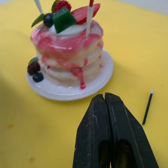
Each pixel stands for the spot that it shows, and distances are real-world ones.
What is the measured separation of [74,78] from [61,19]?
6.4cm

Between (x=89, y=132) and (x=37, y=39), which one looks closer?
(x=89, y=132)

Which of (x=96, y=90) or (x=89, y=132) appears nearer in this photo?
(x=89, y=132)

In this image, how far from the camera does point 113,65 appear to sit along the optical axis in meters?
0.208

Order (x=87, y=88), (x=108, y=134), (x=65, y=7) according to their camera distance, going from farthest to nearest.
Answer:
(x=87, y=88)
(x=65, y=7)
(x=108, y=134)

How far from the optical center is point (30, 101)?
6.83 inches

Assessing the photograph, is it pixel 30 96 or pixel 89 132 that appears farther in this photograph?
pixel 30 96

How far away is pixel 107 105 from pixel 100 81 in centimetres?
9.6

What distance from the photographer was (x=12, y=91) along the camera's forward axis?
185mm

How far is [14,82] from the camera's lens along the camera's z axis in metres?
0.195

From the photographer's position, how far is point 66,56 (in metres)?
0.140

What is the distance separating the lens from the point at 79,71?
0.157m

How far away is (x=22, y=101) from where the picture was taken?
17.4 centimetres

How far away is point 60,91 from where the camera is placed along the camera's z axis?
16.8cm

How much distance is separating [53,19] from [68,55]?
37 mm

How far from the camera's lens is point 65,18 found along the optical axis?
0.437 feet

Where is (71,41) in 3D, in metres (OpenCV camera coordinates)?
(-0.012, -0.042, 0.137)

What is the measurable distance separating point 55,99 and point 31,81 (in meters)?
0.045

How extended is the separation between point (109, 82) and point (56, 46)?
87 millimetres

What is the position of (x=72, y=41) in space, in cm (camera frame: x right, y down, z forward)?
(-1.2, -4.3, 13.8)

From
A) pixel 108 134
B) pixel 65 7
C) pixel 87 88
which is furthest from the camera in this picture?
pixel 87 88

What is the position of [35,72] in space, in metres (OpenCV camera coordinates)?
(-0.064, -0.015, 0.185)
